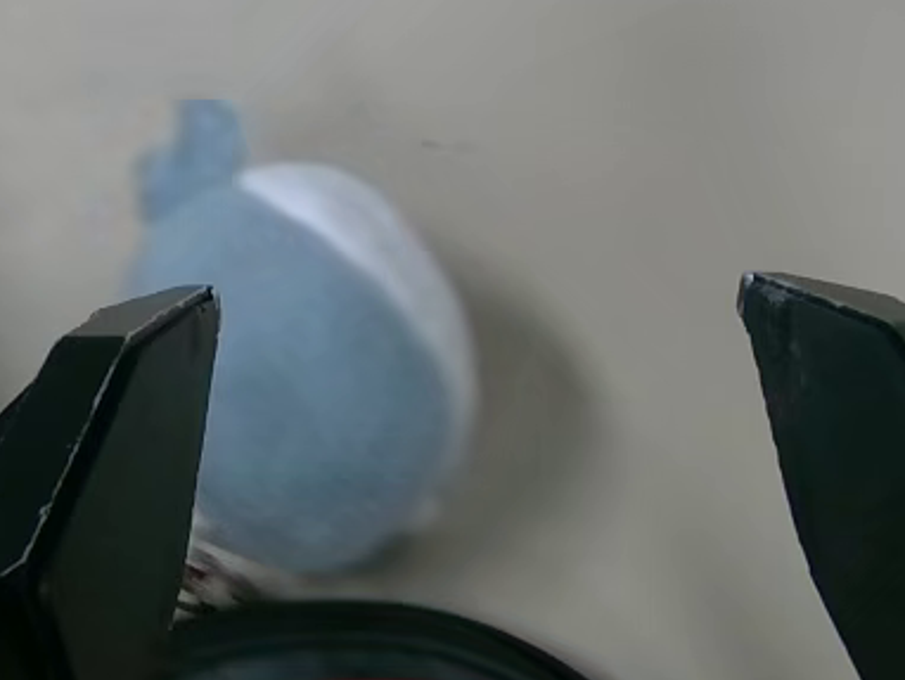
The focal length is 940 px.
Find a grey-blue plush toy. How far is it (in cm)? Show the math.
Pixel: (344, 356)
Edge pixels: (256, 166), (370, 552)
Size in the image = √((370 - 256)² + (552 - 166)²) = 402 px
Physical size ≈ 8.2 cm
Depth = focal length × physical size / size in the image = 940 × 8.2 / 402 = 19.2 cm
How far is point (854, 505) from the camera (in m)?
0.08
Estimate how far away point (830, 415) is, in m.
0.09
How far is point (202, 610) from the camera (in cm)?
19.7
